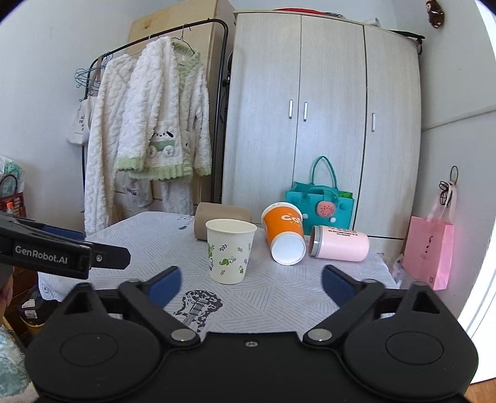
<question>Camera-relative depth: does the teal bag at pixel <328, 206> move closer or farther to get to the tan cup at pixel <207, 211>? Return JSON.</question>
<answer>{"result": "closer"}</answer>
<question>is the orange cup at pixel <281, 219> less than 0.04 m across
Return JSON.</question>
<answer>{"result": false}</answer>
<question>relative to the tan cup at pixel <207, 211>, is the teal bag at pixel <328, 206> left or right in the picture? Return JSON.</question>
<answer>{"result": "right"}</answer>
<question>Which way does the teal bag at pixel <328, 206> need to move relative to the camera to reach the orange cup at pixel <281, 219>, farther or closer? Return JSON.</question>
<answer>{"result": "closer"}</answer>
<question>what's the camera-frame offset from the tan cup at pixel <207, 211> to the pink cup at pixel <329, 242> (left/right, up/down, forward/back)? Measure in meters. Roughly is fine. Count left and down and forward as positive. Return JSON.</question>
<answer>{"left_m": -0.22, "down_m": 0.06, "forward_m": -0.03}</answer>
